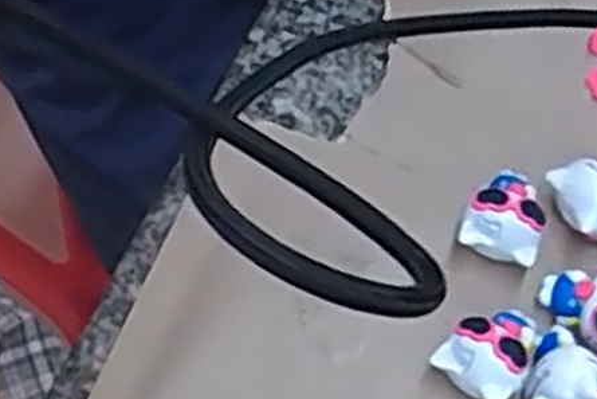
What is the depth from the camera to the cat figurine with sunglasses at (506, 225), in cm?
35.0
